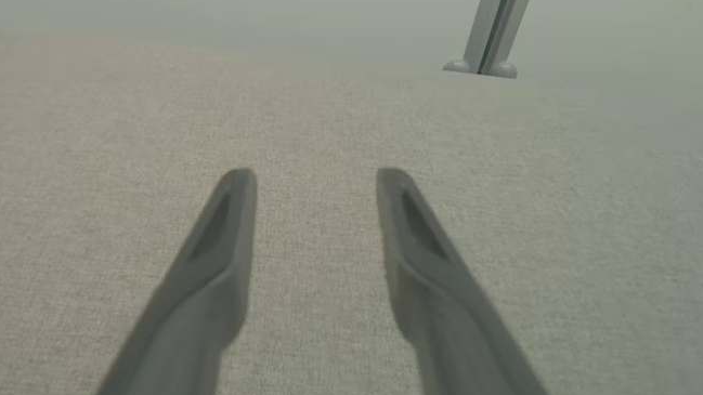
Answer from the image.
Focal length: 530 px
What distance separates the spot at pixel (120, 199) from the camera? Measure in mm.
277
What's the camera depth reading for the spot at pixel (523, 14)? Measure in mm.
725
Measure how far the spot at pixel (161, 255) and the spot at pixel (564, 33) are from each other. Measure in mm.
682
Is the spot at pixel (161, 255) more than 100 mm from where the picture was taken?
yes
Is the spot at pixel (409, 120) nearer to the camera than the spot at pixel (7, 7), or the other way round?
spot at pixel (409, 120)
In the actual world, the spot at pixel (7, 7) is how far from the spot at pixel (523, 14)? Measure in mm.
702
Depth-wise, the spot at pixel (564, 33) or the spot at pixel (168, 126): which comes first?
spot at pixel (168, 126)
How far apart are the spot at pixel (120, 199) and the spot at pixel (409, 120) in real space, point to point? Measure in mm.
195
